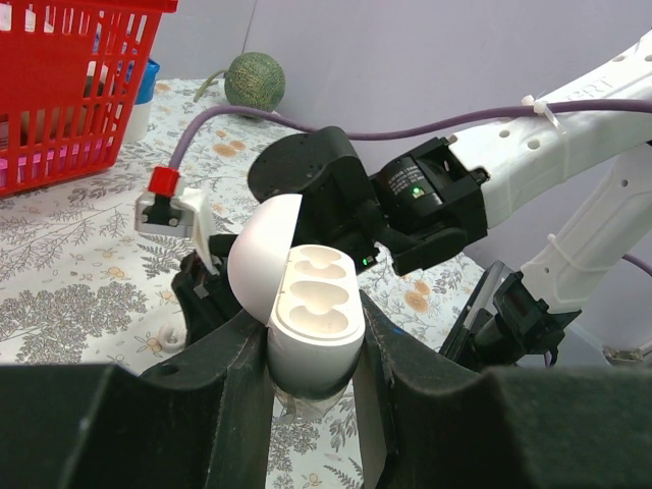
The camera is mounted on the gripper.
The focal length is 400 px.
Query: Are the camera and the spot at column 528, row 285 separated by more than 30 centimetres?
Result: yes
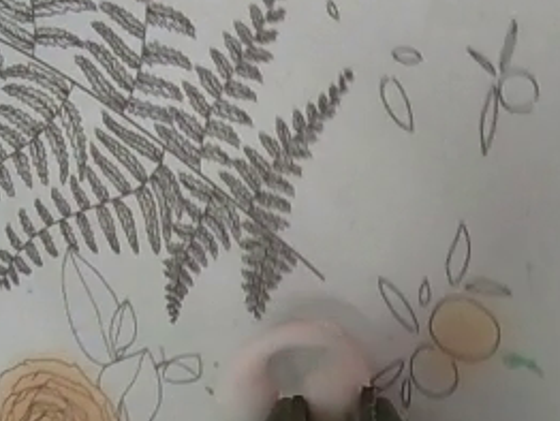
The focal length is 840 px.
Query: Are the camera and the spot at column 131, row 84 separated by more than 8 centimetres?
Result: yes
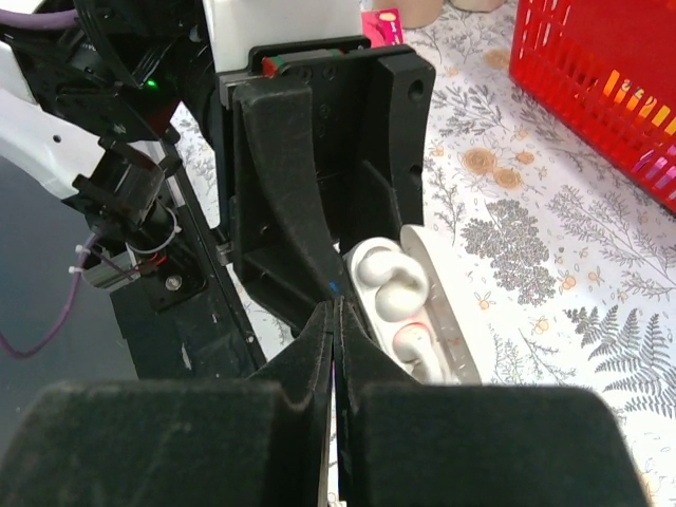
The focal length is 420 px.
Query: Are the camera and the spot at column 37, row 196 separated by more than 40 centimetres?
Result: yes
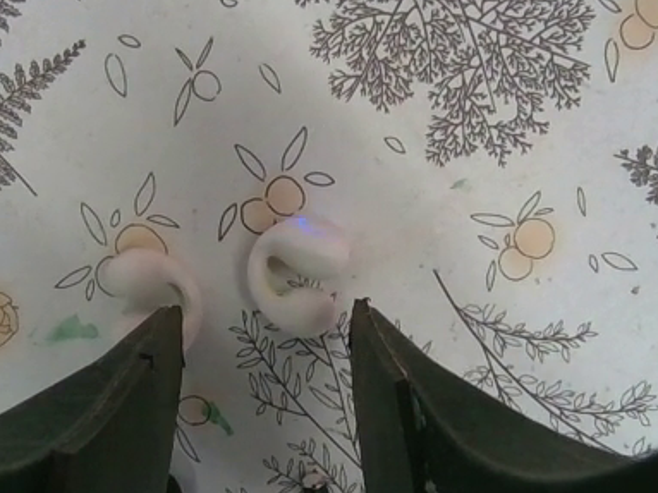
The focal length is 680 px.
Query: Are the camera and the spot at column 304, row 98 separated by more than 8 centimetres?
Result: yes
